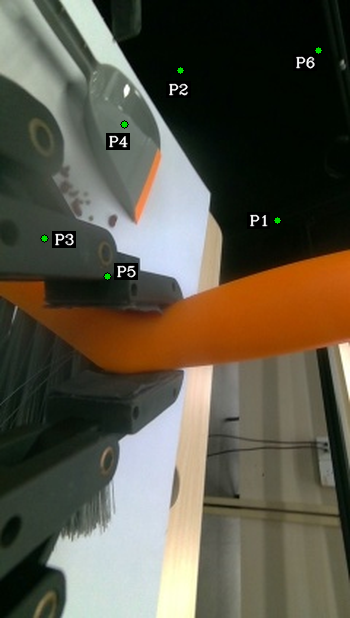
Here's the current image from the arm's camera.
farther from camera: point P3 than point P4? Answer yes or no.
no
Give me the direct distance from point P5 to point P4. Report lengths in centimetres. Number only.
45.0
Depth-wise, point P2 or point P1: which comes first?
point P2
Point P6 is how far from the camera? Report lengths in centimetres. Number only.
79.7
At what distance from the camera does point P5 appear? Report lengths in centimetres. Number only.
7.0
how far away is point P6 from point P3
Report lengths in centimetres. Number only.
105.8
